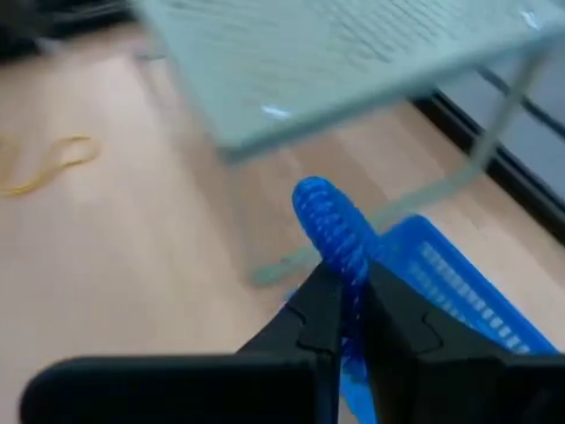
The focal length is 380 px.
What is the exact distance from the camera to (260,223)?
322 millimetres

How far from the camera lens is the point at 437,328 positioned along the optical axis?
0.065 m

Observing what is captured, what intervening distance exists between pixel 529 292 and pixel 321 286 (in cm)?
27.2

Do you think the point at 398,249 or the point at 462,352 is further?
the point at 398,249

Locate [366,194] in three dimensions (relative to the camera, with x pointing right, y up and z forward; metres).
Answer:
(0.075, 0.015, 0.335)

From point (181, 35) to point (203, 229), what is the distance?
15.6cm

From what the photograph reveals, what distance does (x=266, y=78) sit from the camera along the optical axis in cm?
18.8

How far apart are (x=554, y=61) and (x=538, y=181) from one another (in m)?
2.020

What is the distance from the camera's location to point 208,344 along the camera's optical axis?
0.885 feet

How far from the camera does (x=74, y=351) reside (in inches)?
10.66

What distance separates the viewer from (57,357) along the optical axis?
0.882ft

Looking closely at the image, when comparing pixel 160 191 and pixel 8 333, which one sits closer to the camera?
pixel 8 333

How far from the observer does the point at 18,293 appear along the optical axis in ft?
0.969

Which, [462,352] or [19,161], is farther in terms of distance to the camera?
[19,161]

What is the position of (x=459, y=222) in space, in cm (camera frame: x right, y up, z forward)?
(15.2, -0.9, 31.6)

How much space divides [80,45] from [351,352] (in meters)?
0.500

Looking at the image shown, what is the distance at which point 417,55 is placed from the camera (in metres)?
0.197
